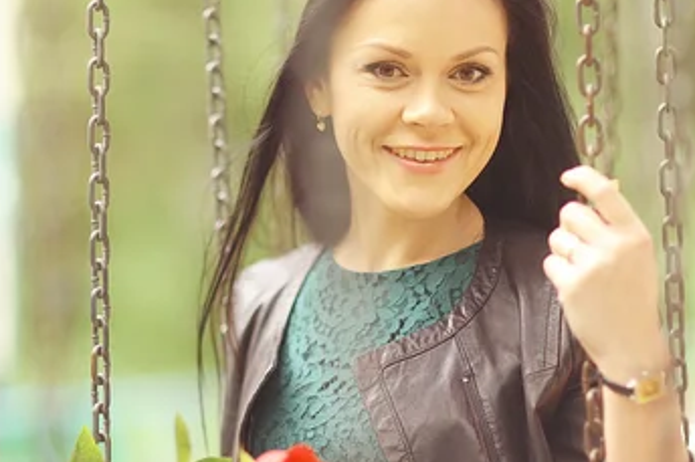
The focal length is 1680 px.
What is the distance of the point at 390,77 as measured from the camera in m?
1.52

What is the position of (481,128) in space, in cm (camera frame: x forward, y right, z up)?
(152, 12, 9)

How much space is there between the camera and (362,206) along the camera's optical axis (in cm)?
164

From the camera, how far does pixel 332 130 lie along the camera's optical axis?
5.37ft

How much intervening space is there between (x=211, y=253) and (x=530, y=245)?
0.46 metres

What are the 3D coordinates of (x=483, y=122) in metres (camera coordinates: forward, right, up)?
(1.52, 0.12, 0.10)

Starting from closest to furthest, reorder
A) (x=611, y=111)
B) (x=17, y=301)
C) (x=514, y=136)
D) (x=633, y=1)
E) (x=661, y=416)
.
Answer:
(x=661, y=416), (x=514, y=136), (x=611, y=111), (x=633, y=1), (x=17, y=301)

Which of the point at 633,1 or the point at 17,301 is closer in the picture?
the point at 633,1

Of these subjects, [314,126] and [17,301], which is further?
[17,301]

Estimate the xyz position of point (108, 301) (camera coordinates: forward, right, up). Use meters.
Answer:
(1.43, -0.20, -0.06)

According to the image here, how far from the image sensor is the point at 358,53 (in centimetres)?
153

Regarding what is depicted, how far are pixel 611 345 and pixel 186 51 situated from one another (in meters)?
9.69

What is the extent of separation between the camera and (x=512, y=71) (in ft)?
5.24

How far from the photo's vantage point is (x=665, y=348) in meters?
1.37

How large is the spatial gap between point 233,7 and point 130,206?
6.82 ft

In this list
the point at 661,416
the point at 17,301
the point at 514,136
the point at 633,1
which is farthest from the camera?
the point at 17,301

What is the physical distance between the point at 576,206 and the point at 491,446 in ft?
0.80

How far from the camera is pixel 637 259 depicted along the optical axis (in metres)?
1.34

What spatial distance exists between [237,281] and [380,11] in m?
0.40

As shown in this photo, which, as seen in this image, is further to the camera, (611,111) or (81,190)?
(81,190)

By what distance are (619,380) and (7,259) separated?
8.83 m

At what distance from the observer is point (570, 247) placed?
136cm

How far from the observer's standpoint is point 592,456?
1338 mm
